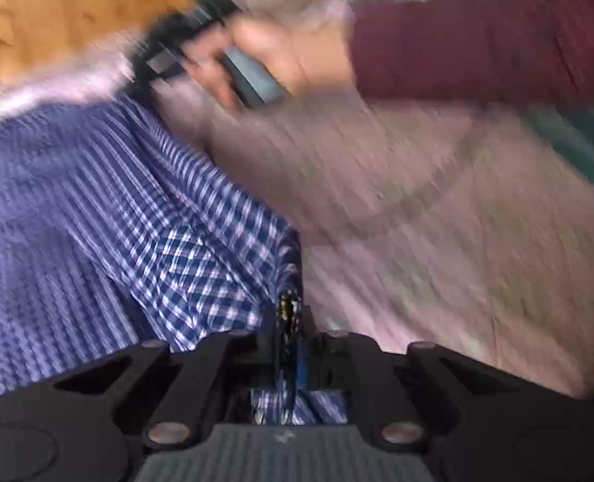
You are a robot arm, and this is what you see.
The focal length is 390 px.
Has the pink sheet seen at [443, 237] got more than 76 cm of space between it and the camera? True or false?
False
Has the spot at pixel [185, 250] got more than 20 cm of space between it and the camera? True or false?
True
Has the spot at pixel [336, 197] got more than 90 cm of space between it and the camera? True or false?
False
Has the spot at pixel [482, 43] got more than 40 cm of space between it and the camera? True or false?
False
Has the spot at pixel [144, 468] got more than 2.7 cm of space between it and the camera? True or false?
True
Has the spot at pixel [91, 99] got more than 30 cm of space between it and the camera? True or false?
True
